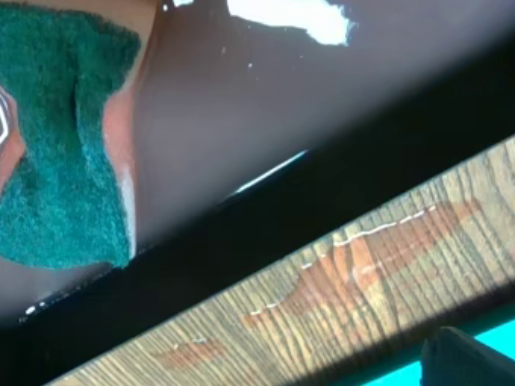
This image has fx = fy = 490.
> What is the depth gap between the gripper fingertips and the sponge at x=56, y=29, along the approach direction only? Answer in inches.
In the gripper's forward direction, the gap from the tips to the sponge at x=56, y=29 measures 2.2 in.
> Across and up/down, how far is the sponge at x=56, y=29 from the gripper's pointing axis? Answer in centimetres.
The sideways and vertical offset from the gripper's axis to the sponge at x=56, y=29 is 3.1 cm to the left and 5.1 cm up.
